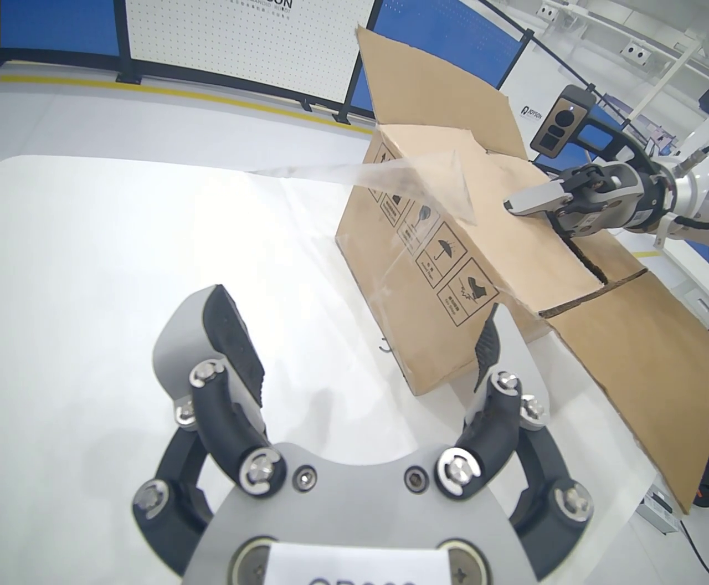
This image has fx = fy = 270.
| the spot at <305, 92> depth (from camera) (inches) | 77.5 |
| farther of the spot at <386, 64> and the spot at <591, 367> | spot at <386, 64> |
| the spot at <353, 421> observed depth (inches) | 9.7 |
